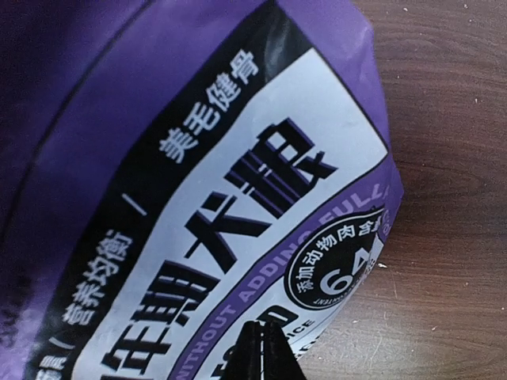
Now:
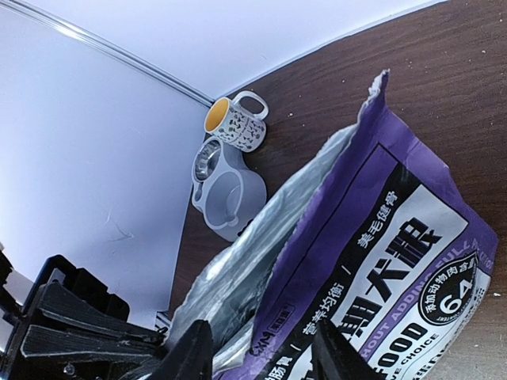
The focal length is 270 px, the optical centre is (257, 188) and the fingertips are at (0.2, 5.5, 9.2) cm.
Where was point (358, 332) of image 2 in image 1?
[180, 318]
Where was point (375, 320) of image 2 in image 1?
[209, 300]
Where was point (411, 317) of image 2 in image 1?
[273, 298]
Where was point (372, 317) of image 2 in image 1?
[204, 296]
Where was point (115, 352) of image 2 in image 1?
out of view
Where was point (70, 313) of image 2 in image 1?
out of view
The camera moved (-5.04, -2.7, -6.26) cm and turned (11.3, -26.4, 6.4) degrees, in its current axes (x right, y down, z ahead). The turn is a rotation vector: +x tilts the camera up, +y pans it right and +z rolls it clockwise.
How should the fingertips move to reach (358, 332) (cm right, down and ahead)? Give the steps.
Match in image 1: (180, 318)
Lens distortion: too large to triangulate
Estimated depth ≈ 14.9 cm
Right of the camera ≈ 6.5 cm
Down from the camera ≈ 9.3 cm
From the fingertips = (right, down, depth) − fingertips = (6.5, 9.3, 14.9) − (0.2, 5.5, 9.2) = (6.3, 3.8, 5.7) cm
Is that point where the fingertips would close? no
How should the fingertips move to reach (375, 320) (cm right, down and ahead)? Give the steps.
Match in image 1: (209, 300)
Lens distortion: too large to triangulate
Estimated depth ≈ 14.9 cm
Right of the camera ≈ 7.6 cm
Down from the camera ≈ 8.6 cm
From the fingertips = (right, down, depth) − fingertips = (7.6, 8.6, 14.9) − (0.2, 5.5, 9.2) = (7.4, 3.1, 5.7) cm
Is that point where the fingertips would close? no
